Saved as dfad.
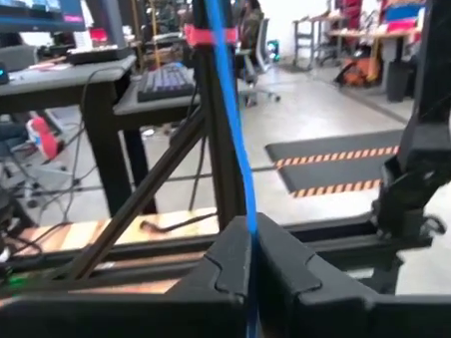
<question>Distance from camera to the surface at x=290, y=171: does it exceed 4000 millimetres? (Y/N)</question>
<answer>N</answer>
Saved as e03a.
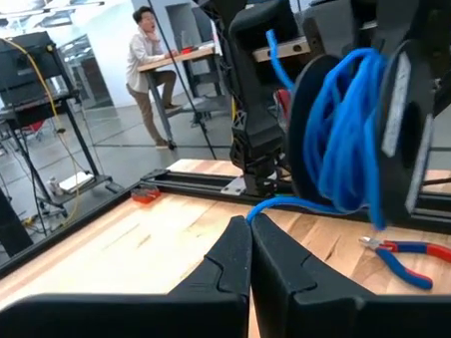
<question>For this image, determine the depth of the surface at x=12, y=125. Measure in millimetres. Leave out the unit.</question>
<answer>2484</answer>
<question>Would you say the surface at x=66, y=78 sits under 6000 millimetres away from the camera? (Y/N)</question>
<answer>Y</answer>
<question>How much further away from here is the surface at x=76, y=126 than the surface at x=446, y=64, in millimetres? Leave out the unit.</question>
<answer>2666</answer>
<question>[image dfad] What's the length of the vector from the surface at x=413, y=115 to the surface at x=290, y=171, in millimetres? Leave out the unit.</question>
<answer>1910</answer>
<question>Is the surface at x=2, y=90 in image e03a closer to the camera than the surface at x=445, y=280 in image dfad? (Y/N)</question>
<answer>N</answer>
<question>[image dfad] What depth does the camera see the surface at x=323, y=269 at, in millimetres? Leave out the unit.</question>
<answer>66</answer>
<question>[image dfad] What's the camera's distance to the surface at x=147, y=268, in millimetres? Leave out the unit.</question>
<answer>450</answer>
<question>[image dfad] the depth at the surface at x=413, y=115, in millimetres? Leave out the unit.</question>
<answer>418</answer>
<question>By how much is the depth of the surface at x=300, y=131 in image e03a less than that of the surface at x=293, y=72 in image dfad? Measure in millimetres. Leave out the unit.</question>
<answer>5150</answer>
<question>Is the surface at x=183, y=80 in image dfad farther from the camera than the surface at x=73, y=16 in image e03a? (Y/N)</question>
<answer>N</answer>
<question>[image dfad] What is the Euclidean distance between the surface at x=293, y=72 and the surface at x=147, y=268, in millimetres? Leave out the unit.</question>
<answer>5262</answer>
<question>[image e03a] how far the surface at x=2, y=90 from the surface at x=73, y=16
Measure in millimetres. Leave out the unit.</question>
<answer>3164</answer>
